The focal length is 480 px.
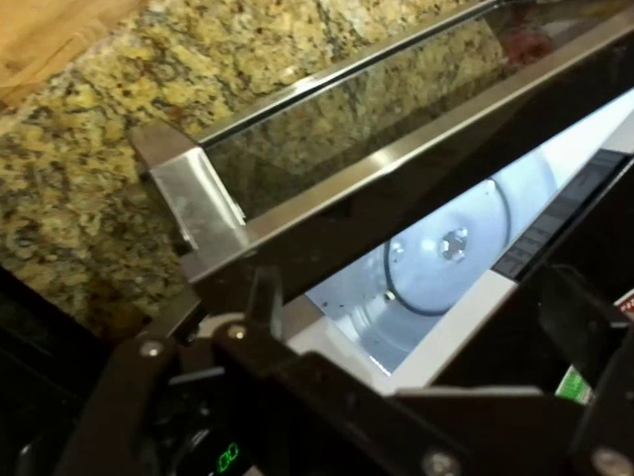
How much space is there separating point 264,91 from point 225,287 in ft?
1.046

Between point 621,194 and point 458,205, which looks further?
point 458,205

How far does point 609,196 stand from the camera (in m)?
0.272

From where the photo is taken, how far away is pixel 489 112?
0.720 feet

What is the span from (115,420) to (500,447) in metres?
0.067

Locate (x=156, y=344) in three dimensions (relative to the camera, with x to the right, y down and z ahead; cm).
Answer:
(-3.5, 2.4, 10.7)

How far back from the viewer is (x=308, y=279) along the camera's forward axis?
0.206 m

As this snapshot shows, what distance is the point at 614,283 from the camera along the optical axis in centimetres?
30.0

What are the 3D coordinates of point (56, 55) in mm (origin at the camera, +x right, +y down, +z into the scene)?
(-593, -414, 1113)

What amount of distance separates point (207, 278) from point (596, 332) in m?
0.131

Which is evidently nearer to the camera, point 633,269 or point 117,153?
point 633,269

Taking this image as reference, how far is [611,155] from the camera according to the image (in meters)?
0.280

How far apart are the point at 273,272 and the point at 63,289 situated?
0.365 meters

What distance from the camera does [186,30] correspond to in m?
0.422

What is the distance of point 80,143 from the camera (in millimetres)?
413

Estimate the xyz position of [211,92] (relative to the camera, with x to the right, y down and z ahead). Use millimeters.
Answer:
(-97, -133, 446)

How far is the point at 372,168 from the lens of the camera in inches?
8.25

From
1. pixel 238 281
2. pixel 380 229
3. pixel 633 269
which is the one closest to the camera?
pixel 238 281

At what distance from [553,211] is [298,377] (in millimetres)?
243

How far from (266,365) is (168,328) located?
34.5 cm

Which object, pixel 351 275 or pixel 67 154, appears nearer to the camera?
pixel 67 154

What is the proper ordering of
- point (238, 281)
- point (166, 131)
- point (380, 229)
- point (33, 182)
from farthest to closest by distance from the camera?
1. point (33, 182)
2. point (166, 131)
3. point (380, 229)
4. point (238, 281)

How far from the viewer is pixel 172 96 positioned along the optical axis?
0.433 metres
